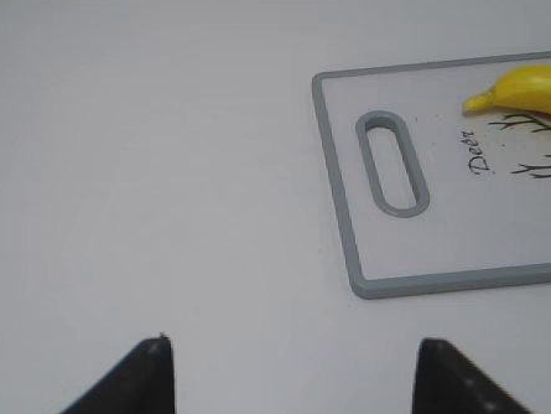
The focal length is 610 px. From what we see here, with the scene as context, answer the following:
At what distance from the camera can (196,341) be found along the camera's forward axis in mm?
373

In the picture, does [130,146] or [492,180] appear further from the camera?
[130,146]

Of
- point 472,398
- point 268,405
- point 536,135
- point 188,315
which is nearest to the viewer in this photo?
point 472,398

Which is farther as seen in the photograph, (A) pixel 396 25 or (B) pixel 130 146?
(A) pixel 396 25

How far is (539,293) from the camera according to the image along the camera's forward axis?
1.266 ft

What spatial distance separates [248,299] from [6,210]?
7.79 inches

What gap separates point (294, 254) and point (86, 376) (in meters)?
0.151

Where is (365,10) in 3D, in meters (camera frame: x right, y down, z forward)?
(0.089, -0.193, 0.605)

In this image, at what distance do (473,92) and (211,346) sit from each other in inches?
11.99

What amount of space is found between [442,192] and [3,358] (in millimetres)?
310

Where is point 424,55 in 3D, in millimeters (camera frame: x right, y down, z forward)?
(134, -136, 552)

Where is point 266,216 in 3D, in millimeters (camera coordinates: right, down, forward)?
(-6, 7, 436)

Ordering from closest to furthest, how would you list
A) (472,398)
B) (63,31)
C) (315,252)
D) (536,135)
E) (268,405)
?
(472,398), (268,405), (315,252), (536,135), (63,31)

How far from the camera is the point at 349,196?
1.439 ft

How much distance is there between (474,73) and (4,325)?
414 mm

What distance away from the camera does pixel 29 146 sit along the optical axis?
0.497 metres

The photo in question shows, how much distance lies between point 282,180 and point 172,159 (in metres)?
0.090

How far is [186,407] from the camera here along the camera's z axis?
1.132 feet

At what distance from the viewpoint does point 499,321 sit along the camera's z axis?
373mm

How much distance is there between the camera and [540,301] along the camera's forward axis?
382 mm

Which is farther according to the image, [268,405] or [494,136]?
[494,136]

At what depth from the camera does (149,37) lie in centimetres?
59.2

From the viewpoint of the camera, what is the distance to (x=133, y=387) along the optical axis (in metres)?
0.094
